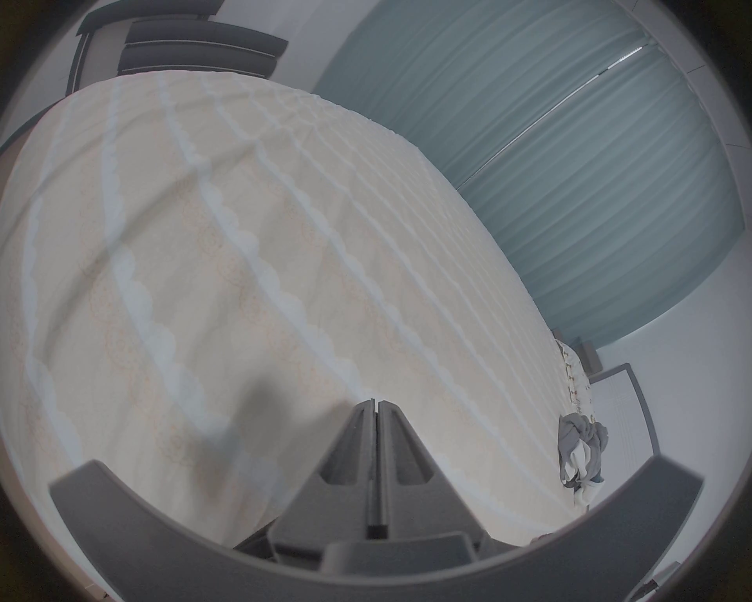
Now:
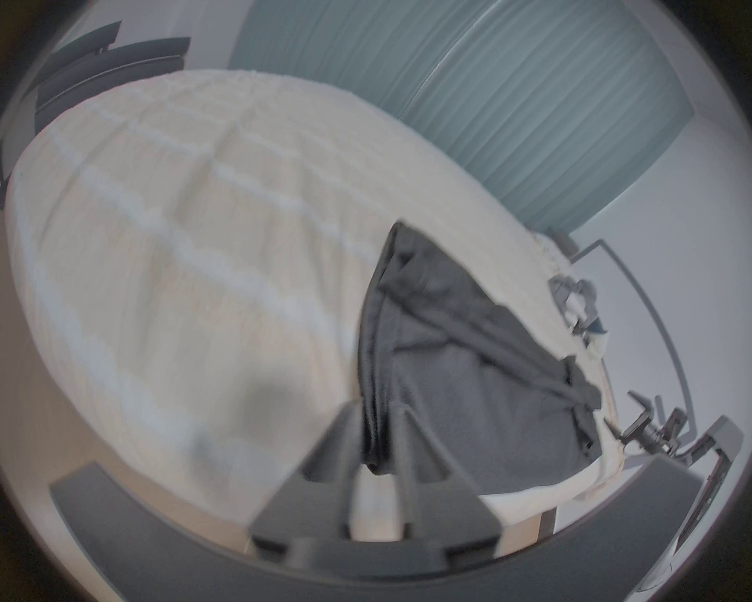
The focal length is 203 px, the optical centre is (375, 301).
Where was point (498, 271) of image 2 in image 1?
[499, 443]
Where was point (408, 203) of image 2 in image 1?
[404, 346]
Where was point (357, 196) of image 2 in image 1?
[307, 343]
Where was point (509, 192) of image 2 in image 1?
[547, 292]
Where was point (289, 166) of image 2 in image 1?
[219, 268]
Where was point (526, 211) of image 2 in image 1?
[560, 316]
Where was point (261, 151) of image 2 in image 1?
[199, 228]
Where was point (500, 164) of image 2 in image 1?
[546, 261]
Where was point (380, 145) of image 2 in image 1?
[413, 227]
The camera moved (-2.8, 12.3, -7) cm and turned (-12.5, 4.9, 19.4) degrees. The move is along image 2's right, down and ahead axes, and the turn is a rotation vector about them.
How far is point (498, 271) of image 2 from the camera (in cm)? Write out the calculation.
Match in image 1: (499, 443)
Lens distortion: too large to triangulate
Estimated depth ≈ 31.4 cm
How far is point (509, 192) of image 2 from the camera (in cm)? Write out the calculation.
Match in image 1: (547, 292)
Lens distortion: too large to triangulate
Estimated depth ≈ 130.4 cm
